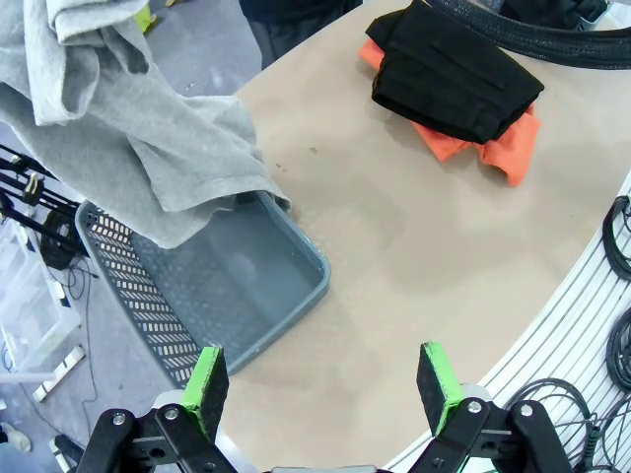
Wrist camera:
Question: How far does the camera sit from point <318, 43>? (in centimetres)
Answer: 58.5 cm

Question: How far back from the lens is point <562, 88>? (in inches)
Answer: 19.8 in

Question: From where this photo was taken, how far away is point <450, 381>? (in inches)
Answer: 4.2 in

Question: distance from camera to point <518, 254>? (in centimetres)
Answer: 45.3 cm

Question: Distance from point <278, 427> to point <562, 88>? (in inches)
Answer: 29.2 in

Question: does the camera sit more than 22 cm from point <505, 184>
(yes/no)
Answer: Yes

